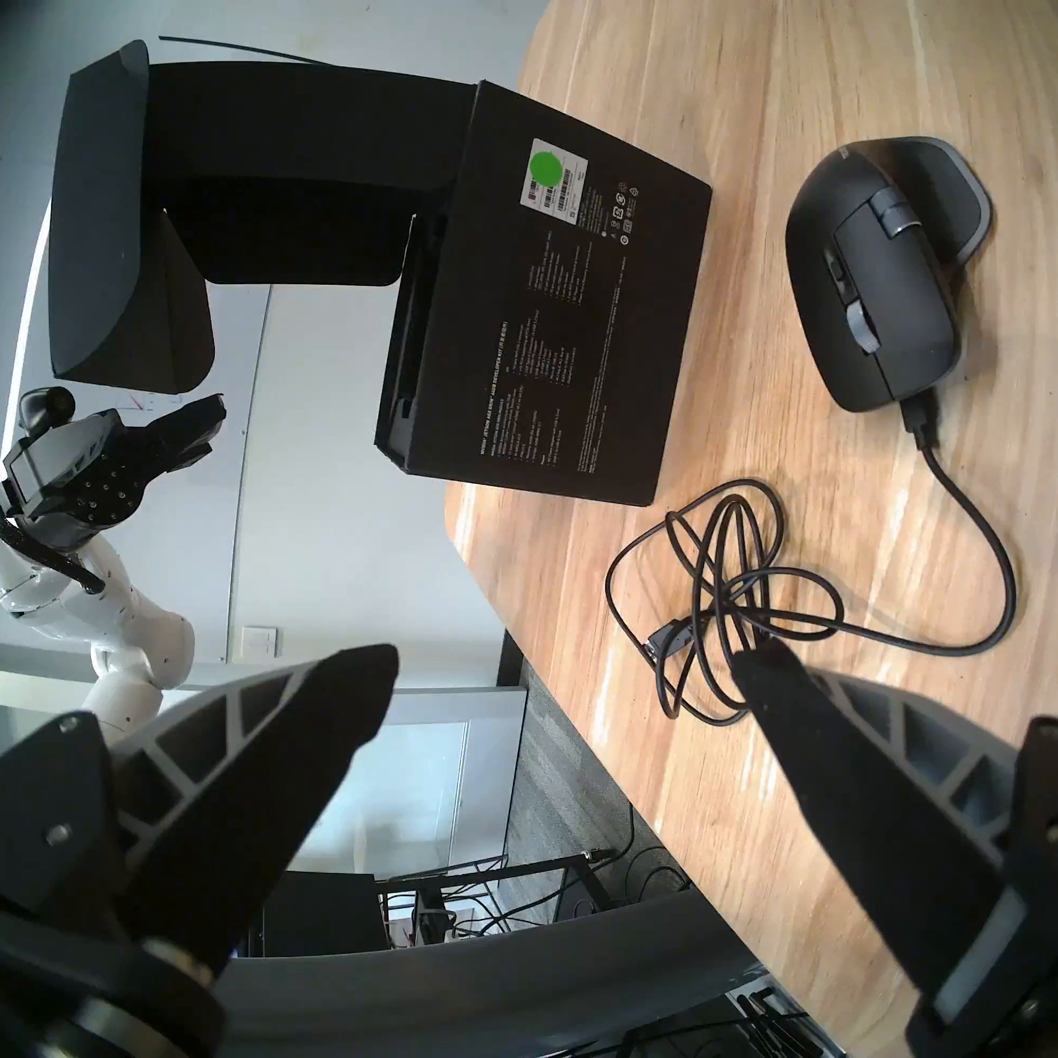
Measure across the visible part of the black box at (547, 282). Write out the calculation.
Physical span ≈ 20.7 cm
Edge pixels: (508, 486), (579, 121)
Span in pixels = √((579 - 508)² + (486 - 121)²) = 372 px
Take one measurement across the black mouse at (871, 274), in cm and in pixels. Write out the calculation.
Physical span ≈ 6.5 cm
Edge pixels: (792, 287), (965, 260)
Span in pixels = √((965 - 792)² + (287 - 260)²) = 175 px
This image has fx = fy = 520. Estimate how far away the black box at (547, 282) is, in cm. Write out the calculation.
Depth = focal length × physical span / span in pixels = 520 × 20.7 / 372 = 28.9 cm
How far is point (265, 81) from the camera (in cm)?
21.5
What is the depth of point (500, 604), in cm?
56.3
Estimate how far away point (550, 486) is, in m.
0.29
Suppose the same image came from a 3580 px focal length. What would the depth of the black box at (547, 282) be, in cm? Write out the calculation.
Depth = focal length × physical span / span in pixels = 3580 × 20.7 / 372 = 199.2 cm
